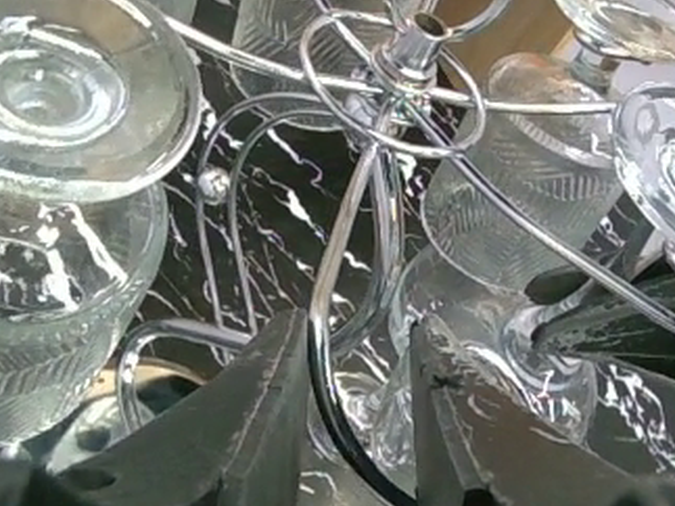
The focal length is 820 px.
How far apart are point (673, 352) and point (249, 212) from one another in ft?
1.255

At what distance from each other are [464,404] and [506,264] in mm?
182

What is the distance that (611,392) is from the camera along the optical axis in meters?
0.650

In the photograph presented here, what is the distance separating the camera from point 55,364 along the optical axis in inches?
7.31

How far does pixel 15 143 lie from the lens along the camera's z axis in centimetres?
13.8

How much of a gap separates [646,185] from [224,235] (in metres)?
0.407

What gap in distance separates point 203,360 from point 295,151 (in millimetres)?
211

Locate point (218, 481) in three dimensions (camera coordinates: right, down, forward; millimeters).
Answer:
(-10, 20, 71)

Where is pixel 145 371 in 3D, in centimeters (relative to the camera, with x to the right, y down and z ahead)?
(-11.2, 6.8, 48.1)

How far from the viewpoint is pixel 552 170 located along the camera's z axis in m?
0.287

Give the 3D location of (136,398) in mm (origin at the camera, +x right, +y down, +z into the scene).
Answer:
(-112, 81, 463)

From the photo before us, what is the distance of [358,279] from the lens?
0.538 meters

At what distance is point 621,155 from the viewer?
0.207 meters

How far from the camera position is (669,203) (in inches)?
8.05

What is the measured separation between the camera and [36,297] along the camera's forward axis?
165 millimetres

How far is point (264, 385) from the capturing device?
0.338 ft

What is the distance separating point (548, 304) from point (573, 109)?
68mm
